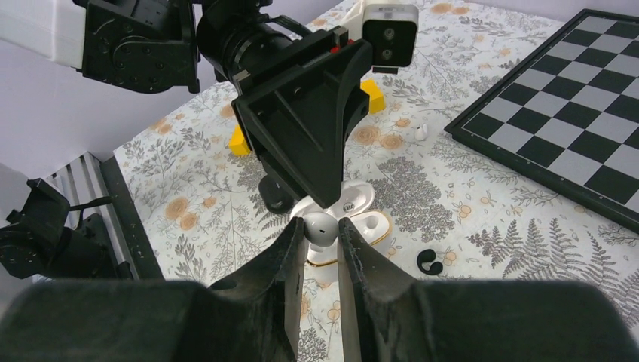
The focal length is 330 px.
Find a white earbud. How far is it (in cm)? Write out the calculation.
Position in the image: (320, 222)
Endpoints: (321, 212), (321, 246)
Size in pixels = 246 - 212 = 34 px
True size ≈ 1.5 cm
Distance from the camera = focal length · true size / size in pixels = 330 · 1.5 / 34 = 14.6 cm
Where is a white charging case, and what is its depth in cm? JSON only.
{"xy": [371, 220], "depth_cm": 19.2}
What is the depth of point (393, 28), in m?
0.243
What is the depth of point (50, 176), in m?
0.640
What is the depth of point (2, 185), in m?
0.335
